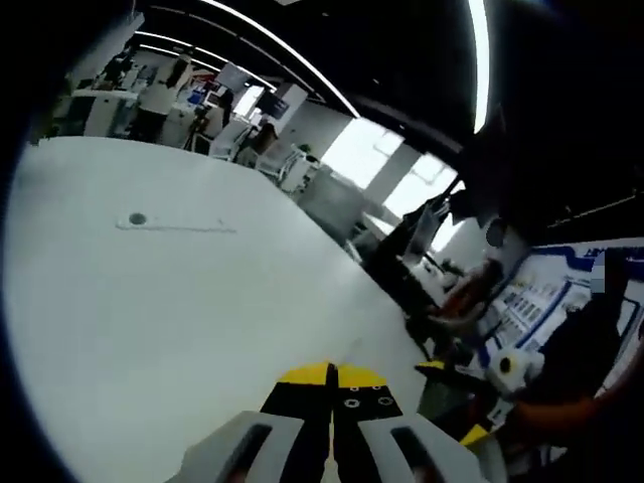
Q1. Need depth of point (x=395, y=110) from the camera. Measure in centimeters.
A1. Approximately 329.2 cm

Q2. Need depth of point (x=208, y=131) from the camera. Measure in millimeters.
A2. Approximately 1793 mm

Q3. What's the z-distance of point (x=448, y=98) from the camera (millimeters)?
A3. Approximately 2010 mm

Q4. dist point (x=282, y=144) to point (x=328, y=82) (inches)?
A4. Approximately 84.7 in

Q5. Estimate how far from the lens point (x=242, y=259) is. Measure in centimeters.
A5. Approximately 41.1 cm

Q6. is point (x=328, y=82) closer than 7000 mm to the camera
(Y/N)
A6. Y

